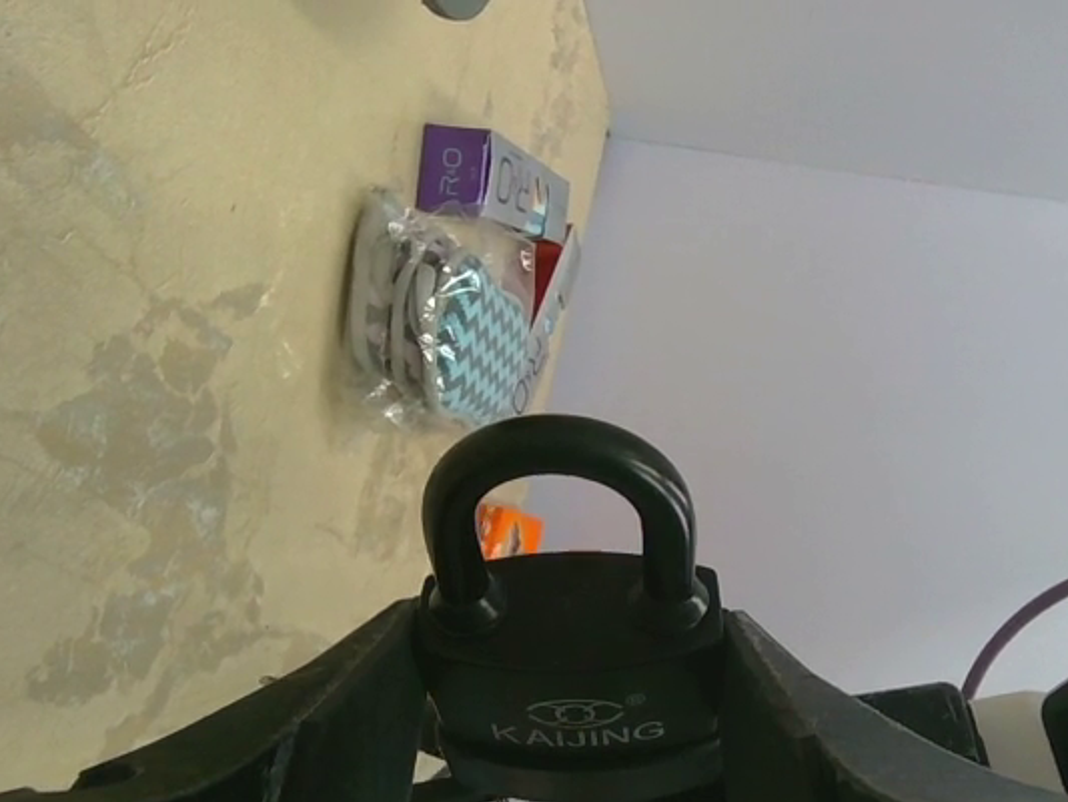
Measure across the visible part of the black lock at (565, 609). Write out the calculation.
Physical size ≈ 5.0 cm
Edge pixels: (419, 609), (720, 609)
Size in the image = 720 − 419 = 301 px
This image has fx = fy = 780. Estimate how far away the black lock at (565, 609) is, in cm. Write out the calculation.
Depth = focal length × physical size ÷ size in the image = 780 × 5.0 ÷ 301 = 13.0 cm
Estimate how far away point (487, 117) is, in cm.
52.1
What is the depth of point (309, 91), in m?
0.325
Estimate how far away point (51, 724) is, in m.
0.260
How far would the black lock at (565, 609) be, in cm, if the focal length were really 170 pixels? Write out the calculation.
Depth = focal length × physical size ÷ size in the image = 170 × 5.0 ÷ 301 = 2.8 cm
